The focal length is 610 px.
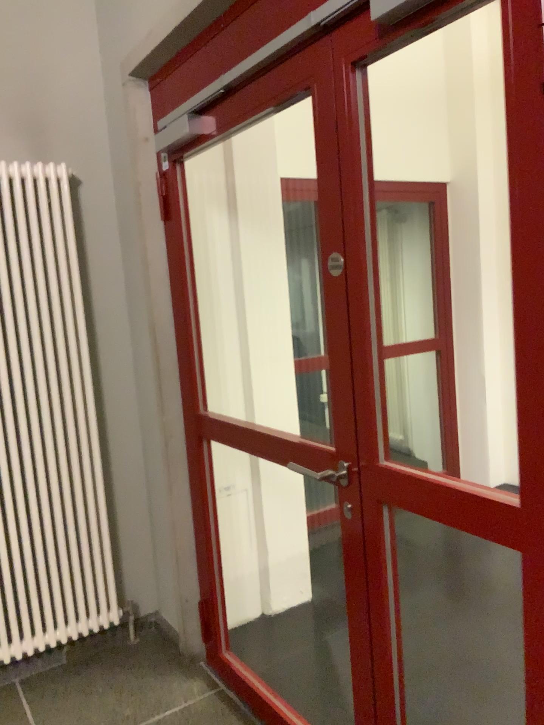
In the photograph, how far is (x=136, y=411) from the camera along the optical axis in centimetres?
272

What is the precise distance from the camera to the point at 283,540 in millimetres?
2910

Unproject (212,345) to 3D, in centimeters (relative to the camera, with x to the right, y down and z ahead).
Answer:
(-26, -4, 272)

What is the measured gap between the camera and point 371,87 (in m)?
4.10

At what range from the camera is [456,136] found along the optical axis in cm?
413

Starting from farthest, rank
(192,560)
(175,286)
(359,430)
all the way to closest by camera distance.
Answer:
(192,560), (175,286), (359,430)

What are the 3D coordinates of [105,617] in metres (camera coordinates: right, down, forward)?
(-0.72, 1.15, 2.65)

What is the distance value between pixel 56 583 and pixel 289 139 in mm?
2666

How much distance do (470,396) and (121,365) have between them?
2769mm

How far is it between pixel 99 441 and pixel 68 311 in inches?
24.6

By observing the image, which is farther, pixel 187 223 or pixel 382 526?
pixel 187 223

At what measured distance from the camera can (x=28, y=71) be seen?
2.49 m

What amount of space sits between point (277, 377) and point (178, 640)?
1.24 m

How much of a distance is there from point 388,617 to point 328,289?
0.86m

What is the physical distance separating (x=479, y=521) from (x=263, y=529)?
68.7 inches

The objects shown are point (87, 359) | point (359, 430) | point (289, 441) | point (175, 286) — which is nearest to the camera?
point (359, 430)

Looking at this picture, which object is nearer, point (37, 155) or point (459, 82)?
point (37, 155)

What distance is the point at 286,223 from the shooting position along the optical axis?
3.34 meters

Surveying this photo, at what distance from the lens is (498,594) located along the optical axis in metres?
2.90

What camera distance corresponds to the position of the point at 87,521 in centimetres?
261

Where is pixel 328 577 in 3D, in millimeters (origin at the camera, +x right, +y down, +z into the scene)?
(304, 1173, 3197)

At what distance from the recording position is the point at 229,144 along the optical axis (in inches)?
104

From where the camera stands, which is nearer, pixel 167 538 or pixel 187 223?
pixel 187 223
